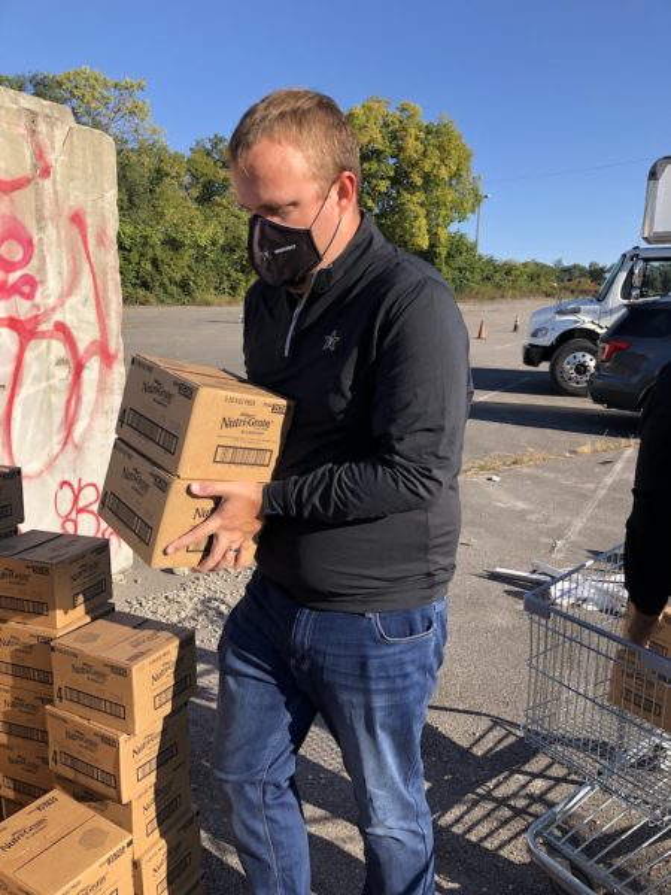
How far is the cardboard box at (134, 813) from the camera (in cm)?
216.2
